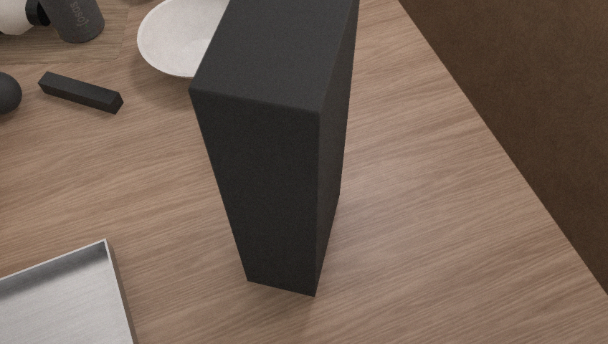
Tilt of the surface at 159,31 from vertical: 43 deg
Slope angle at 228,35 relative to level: 0 deg
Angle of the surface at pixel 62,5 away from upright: 0 deg
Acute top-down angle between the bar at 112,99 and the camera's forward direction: 69 deg
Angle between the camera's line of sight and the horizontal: 59 deg
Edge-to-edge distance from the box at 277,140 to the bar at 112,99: 18.7 cm
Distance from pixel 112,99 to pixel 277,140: 33.4 cm
